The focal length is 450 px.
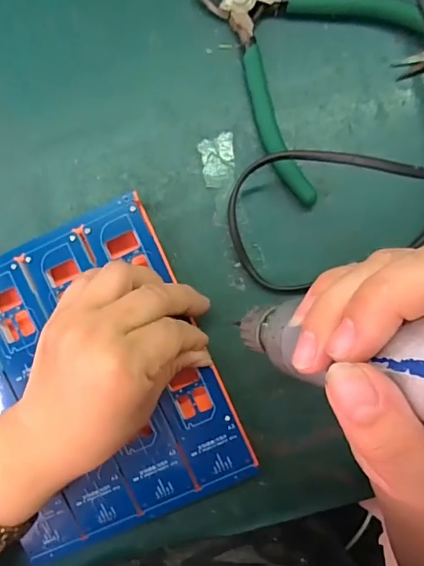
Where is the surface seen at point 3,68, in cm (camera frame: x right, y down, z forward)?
(-13.5, -13.4, 30.7)

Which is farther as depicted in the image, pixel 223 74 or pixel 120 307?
pixel 223 74

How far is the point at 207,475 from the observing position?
27.2 cm

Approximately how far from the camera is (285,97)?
31.1cm

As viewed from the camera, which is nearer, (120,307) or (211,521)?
(120,307)

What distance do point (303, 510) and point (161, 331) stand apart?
0.167 metres

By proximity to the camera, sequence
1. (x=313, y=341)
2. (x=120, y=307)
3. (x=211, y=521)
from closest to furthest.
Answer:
(x=313, y=341) → (x=120, y=307) → (x=211, y=521)

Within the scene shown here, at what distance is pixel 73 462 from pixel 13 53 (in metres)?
0.259

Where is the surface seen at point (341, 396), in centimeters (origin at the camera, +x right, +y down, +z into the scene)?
(3.8, 3.4, 13.4)

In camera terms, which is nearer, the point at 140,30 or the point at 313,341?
the point at 313,341

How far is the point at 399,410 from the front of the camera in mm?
130

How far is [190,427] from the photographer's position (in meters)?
0.274

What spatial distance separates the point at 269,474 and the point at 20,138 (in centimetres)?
27.5

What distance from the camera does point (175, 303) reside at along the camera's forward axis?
248 millimetres

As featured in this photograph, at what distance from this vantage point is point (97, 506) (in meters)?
0.271

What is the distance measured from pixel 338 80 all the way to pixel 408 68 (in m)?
0.042

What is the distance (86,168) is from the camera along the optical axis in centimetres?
30.3

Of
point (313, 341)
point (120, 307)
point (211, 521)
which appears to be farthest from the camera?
point (211, 521)

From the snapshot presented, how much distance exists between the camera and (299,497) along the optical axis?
11.34 inches

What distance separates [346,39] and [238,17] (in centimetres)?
6.8

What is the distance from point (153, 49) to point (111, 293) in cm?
16.9

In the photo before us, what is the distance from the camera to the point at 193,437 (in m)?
0.274

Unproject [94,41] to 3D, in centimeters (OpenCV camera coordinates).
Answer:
(-7.6, -14.8, 31.0)
